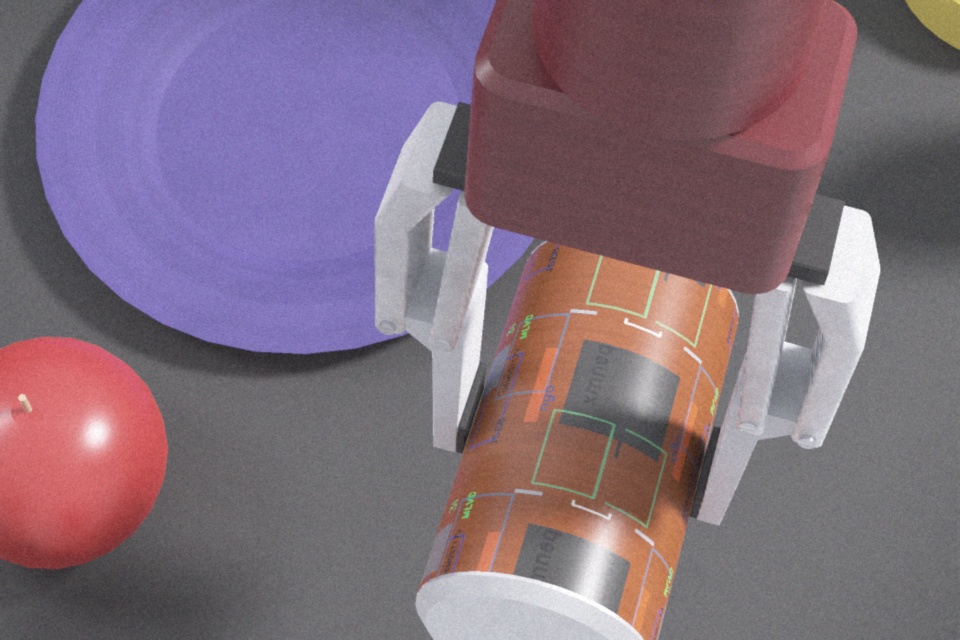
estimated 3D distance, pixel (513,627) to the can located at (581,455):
49mm
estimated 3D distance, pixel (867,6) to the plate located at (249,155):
274mm
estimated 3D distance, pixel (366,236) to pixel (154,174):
92mm
